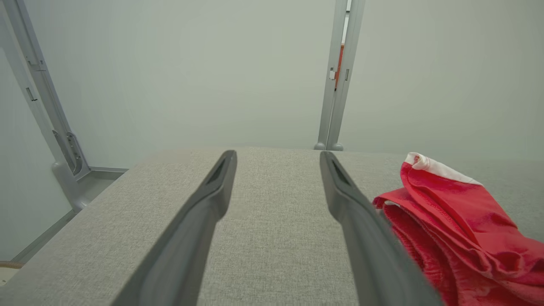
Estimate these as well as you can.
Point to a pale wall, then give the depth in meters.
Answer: x=191, y=76, 0.688 m
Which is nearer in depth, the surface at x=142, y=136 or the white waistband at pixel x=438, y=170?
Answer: white waistband at pixel x=438, y=170
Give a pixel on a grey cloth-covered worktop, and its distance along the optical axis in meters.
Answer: x=272, y=254, 0.226 m
